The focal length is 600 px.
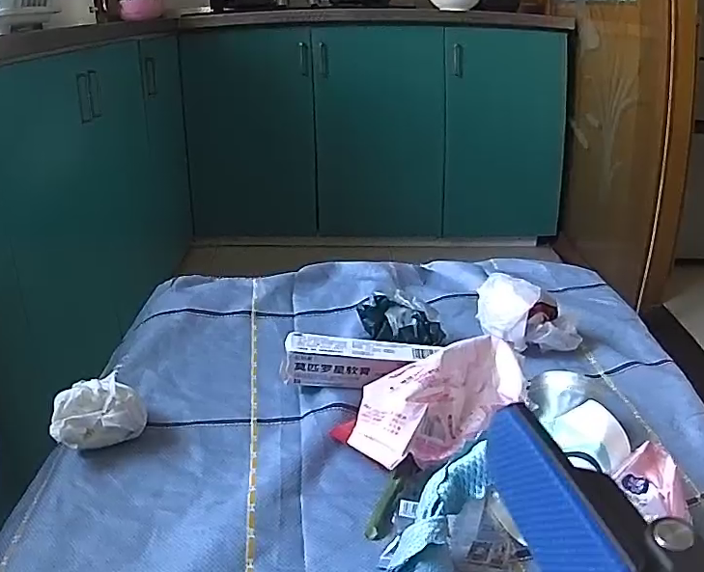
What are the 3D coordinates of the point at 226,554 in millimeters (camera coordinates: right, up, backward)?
(-68, -161, -323)

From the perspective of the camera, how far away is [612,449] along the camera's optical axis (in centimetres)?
32.4

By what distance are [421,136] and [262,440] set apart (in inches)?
61.32

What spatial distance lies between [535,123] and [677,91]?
64.0 centimetres

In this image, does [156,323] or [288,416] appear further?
[156,323]

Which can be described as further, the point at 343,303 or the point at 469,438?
the point at 343,303

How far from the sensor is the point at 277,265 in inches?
72.67

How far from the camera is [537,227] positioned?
1.987 m

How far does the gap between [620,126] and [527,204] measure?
507 millimetres

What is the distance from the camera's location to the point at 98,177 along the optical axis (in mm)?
1133

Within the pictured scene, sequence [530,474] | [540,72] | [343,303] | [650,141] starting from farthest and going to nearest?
[540,72] > [650,141] > [343,303] > [530,474]

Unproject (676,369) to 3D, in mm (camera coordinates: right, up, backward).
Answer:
(311, -82, -500)

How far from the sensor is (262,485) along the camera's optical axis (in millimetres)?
379

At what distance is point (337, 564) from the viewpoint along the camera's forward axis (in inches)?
12.75

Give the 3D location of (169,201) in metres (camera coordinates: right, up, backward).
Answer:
(-0.524, 0.245, -1.647)

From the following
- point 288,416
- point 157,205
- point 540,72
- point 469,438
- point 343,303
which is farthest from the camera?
point 540,72

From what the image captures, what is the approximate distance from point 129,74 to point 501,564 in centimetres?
133.4

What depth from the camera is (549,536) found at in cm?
9.1

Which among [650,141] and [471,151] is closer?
[650,141]

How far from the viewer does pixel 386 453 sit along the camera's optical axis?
339 mm

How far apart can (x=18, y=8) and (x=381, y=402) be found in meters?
0.983

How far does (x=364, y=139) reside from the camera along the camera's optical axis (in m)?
1.840

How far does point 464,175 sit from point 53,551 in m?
1.765
